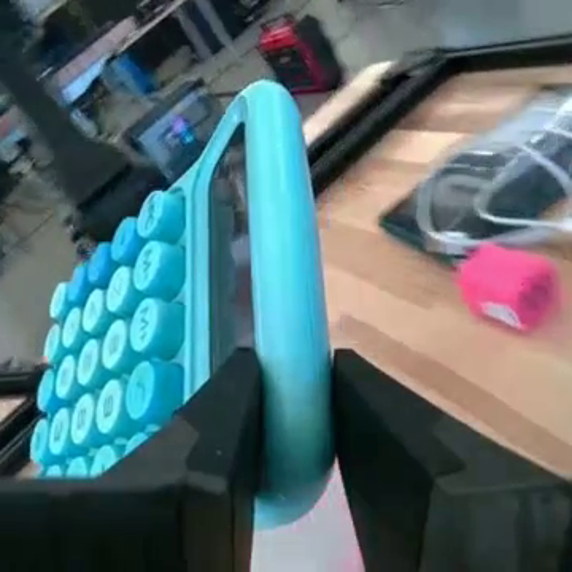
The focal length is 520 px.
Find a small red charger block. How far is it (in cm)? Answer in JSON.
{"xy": [507, 278], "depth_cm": 27.0}
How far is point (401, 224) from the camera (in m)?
0.401
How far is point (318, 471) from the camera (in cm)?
8.9
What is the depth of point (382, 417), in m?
0.074
